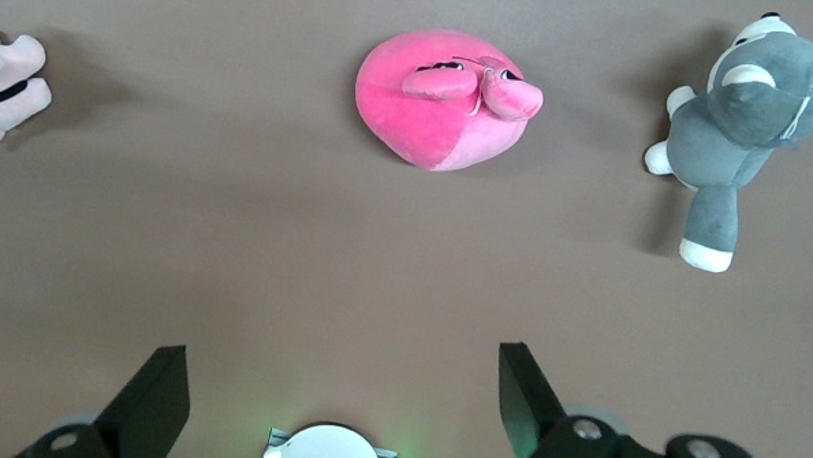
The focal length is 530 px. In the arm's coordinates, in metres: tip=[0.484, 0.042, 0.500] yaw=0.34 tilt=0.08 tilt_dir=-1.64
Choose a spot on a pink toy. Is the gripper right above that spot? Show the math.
Pink toy: at (440, 99)
Where the gripper would land: (379, 131)
Error right in the picture: about 0.060 m
Error up in the picture: about 0.051 m
Picture right, in the arm's axes = (cos(yaw), sin(yaw)) = (cos(0.34), sin(0.34)) = (0.943, 0.333)
Picture up, in the arm's axes = (-sin(yaw), cos(yaw)) = (-0.333, 0.943)
Move = error right * picture right + error up * picture up = 0.060 * (0.943, 0.333) + 0.051 * (-0.333, 0.943) = (0.040, 0.068) m
New position = tip + move = (0.484, 0.042) + (0.040, 0.068) = (0.524, 0.110) m
Length of the move = sqrt(0.040^2 + 0.068^2) = 0.079 m
Lined up (within 0.02 m)? 0.079 >= 0.02, so no
